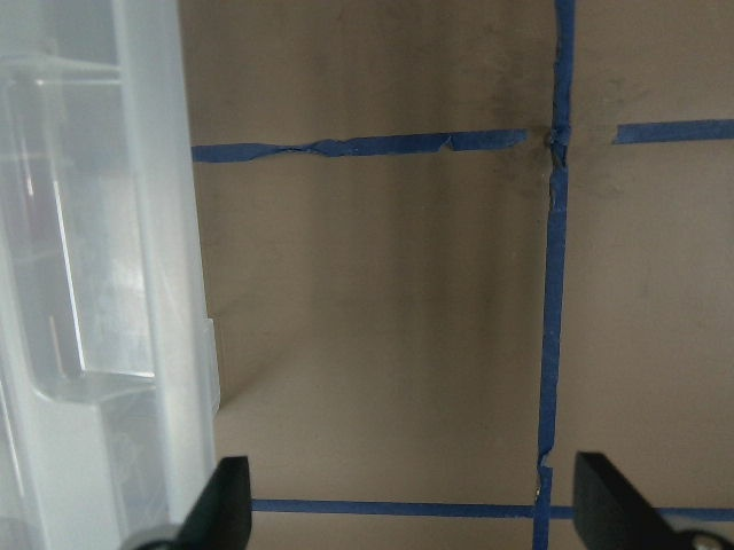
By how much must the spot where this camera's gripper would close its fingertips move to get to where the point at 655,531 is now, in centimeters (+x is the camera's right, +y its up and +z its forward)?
(4.8, 0.6, -5.0)

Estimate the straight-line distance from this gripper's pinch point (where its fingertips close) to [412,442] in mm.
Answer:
193

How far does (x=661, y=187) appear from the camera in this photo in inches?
11.26

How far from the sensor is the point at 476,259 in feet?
1.009

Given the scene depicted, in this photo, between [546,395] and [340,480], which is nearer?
[546,395]

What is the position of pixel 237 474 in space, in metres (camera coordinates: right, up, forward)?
(-0.034, -0.051, 0.134)

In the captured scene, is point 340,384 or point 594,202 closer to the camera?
point 594,202

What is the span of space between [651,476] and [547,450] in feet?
0.220

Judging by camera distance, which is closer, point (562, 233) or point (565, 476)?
point (562, 233)

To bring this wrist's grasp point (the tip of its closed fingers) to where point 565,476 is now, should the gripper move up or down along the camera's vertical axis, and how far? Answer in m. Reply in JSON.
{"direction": "down", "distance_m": 0.071}

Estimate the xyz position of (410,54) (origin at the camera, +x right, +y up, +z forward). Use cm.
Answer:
(1.9, 11.5, 28.1)

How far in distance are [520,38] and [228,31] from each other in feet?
0.510

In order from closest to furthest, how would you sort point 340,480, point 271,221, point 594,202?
point 594,202 < point 271,221 < point 340,480

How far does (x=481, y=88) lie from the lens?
282mm

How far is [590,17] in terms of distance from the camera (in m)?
0.267

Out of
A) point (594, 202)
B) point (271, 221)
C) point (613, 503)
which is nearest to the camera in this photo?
point (613, 503)

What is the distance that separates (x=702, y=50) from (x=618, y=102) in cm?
4.6

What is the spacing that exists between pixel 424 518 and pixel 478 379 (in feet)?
0.361

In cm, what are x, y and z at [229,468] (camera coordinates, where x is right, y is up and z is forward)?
(-3.7, -5.1, 13.6)

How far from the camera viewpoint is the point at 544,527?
1.154ft

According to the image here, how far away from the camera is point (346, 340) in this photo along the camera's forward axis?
330 mm

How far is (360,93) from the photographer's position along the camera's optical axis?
0.289m

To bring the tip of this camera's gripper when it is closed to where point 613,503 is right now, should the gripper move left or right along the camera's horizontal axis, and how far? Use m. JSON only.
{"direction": "right", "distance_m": 0.044}

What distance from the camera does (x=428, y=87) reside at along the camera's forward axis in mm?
285

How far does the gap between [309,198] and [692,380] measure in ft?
0.823

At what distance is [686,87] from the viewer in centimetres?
27.1

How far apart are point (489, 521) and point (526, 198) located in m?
0.218
